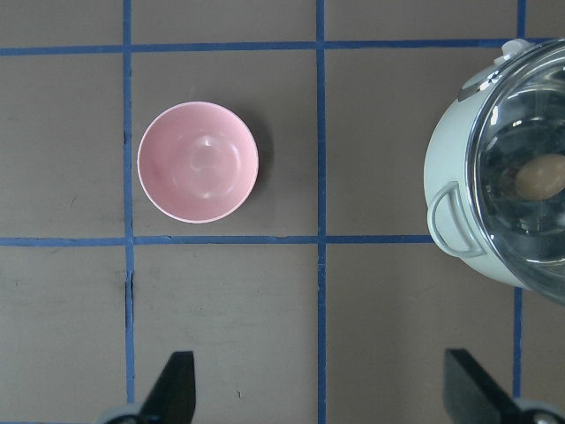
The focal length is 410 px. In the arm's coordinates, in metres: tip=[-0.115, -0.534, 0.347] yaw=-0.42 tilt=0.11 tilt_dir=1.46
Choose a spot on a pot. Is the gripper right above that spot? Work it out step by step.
Pot: pixel (455, 213)
Spot straight below the gripper: (304, 258)
Error right in the picture: about 0.142 m
Error up in the picture: about 0.055 m
Picture right, in the arm's axes = (cos(yaw), sin(yaw)) = (cos(-0.42), sin(-0.42)) = (0.913, -0.408)
Picture up, in the arm's axes = (-sin(yaw), cos(yaw)) = (0.408, 0.913)
Move = error right * picture right + error up * picture up = 0.142 * (0.913, -0.408) + 0.055 * (0.408, 0.913) = (0.152, -0.008) m
New position = tip + move = (-0.115, -0.534) + (0.152, -0.008) = (0.037, -0.542) m
Length of the move = sqrt(0.152^2 + (-0.008)^2) = 0.152 m
Lined up (within 0.02 m)? 0.152 >= 0.02, so no
